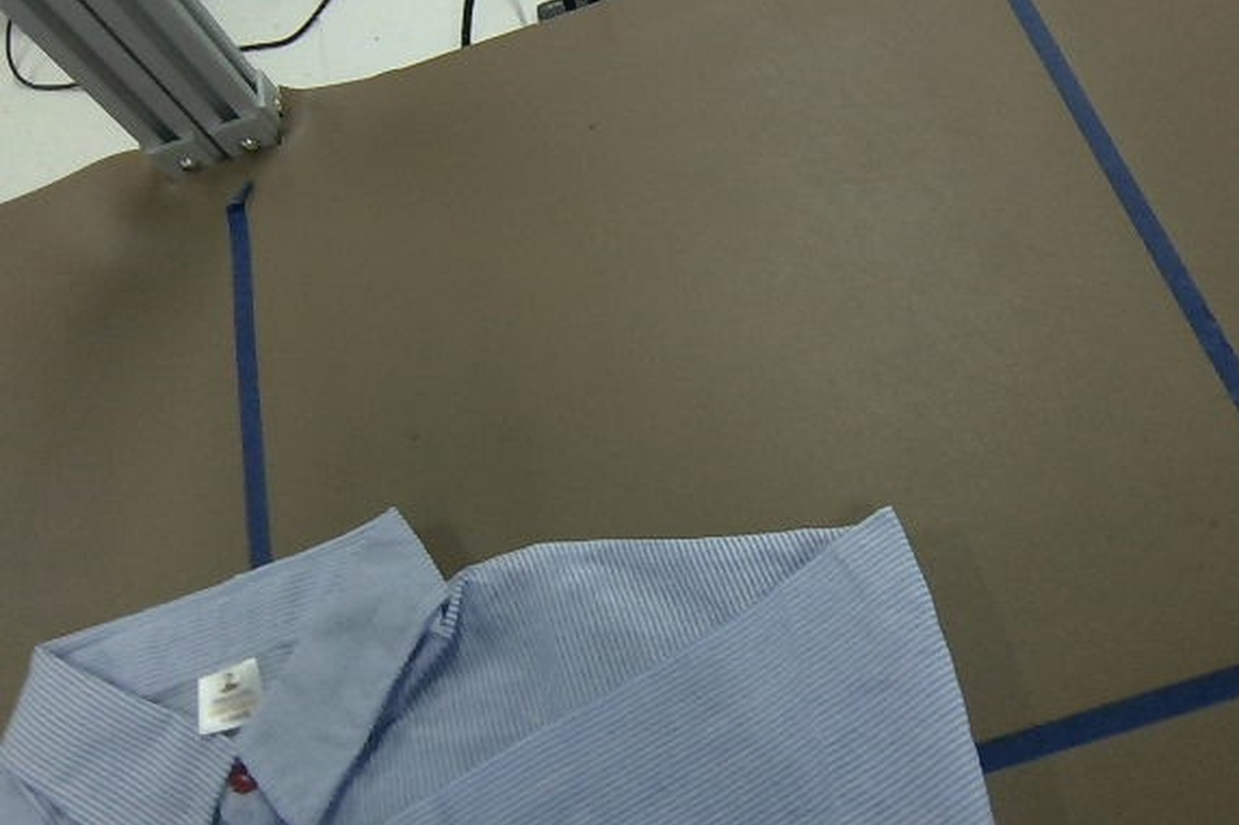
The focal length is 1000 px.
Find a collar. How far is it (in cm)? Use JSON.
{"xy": [126, 767], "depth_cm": 38.9}
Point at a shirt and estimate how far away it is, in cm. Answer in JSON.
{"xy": [585, 715], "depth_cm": 36.7}
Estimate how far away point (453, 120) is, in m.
0.509
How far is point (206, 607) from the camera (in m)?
0.415
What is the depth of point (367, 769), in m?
0.373
